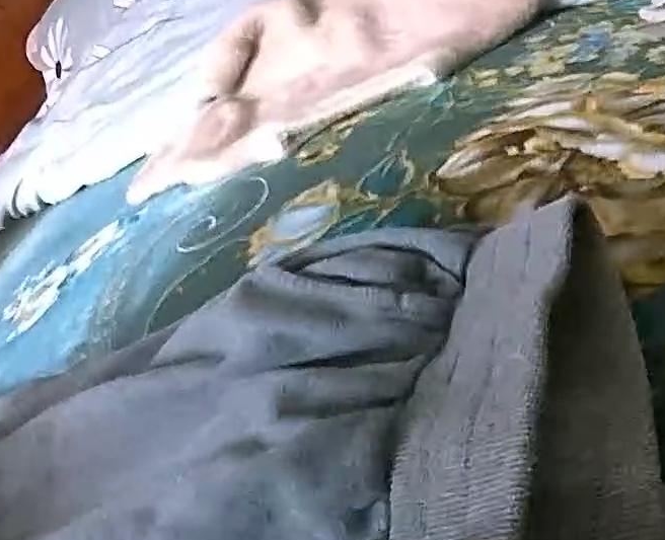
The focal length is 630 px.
Determine the distance from point x=293, y=44 to point x=585, y=252.
a. 36 centimeters
b. 71 centimeters
c. 99 centimeters
d. 51 centimeters
d.
Find the depth of point x=581, y=512.
a. 12 centimeters
b. 6 centimeters
c. 3 centimeters
a.
Tell me how far into the scene point x=181, y=507 sits, measured from the camera.
a. 17 centimeters
b. 34 centimeters
c. 66 centimeters
a.
By how much does the camera's distance to point x=660, y=132 exceed its distance to point x=651, y=220?
a. 11 centimeters
b. 15 centimeters
c. 7 centimeters
d. 5 centimeters
d.
